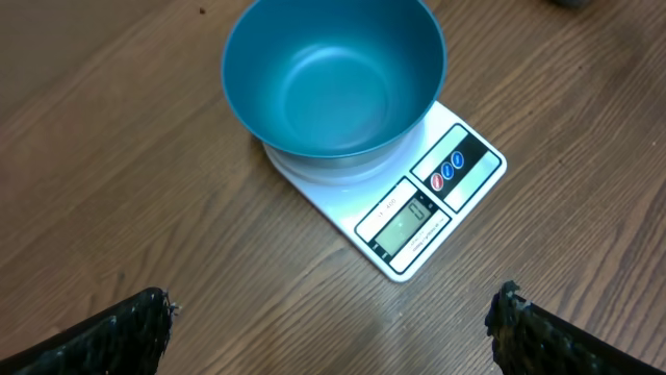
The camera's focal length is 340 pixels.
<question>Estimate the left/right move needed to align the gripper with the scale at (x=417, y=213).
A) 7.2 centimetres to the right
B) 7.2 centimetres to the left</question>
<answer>A)</answer>
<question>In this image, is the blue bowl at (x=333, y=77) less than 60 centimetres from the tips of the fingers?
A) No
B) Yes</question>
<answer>B)</answer>
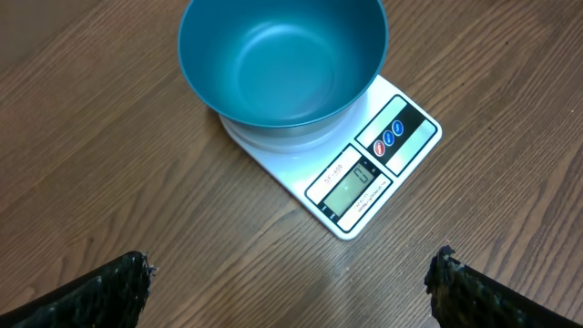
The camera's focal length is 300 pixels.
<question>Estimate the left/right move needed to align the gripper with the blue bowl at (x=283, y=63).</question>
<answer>0.9 centimetres to the left.</answer>
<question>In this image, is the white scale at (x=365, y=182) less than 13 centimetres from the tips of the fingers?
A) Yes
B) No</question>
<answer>B)</answer>
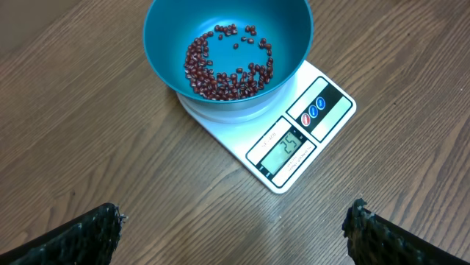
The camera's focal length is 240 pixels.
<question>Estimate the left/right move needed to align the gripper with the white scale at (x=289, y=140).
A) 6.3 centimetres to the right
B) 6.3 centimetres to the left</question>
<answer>A)</answer>
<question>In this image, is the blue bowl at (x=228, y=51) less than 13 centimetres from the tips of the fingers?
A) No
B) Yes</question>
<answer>A)</answer>
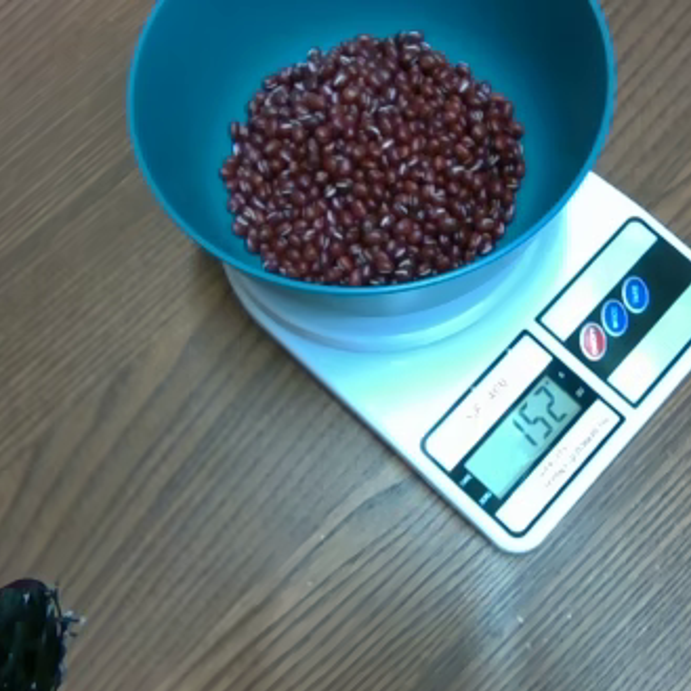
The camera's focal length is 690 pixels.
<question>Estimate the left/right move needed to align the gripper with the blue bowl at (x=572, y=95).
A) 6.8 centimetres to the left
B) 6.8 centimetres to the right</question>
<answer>B)</answer>
